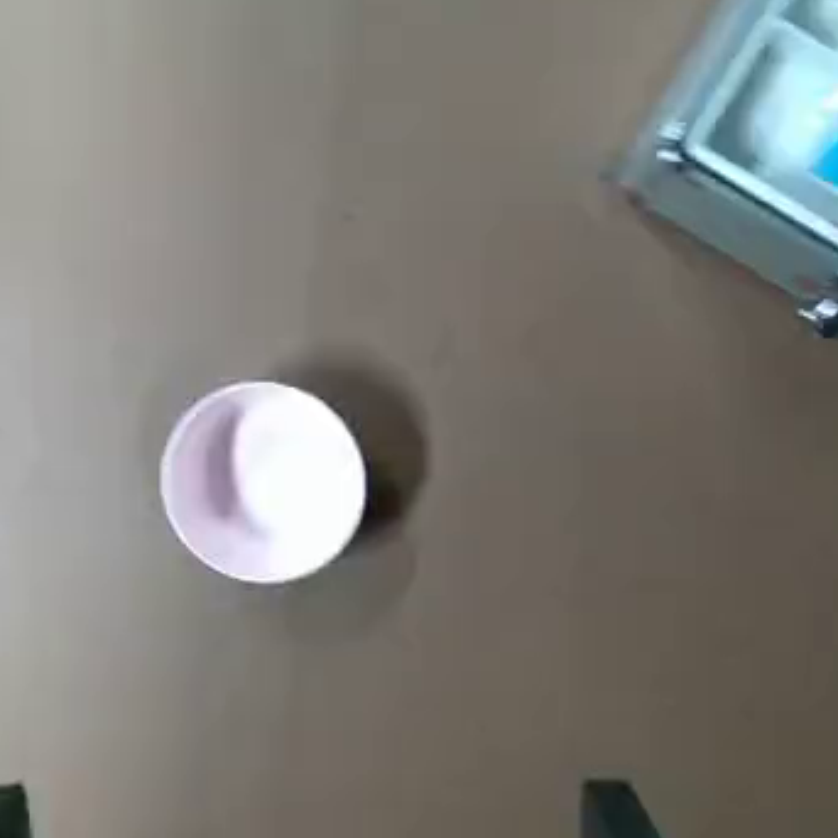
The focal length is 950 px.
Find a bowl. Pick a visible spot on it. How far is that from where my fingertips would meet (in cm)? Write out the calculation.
Where the fingertips would meet: at (313, 792), depth ≈ 15.6 cm
Bowl: at (260, 483), depth ≈ 60.4 cm
Forward = object depth − fingertip depth = 60.4 − 15.6 = 44.8 cm
Right of the fingertips ≈ -5.8 cm
Down from the fingertips ≈ -3.9 cm
Total distance = √(forward² + right² + down²) = √(44.8² + (-5.8)² + (-3.9)²) = 45.3 cm
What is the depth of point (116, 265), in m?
0.591
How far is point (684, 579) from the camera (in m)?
0.595
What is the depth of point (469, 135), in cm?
56.5
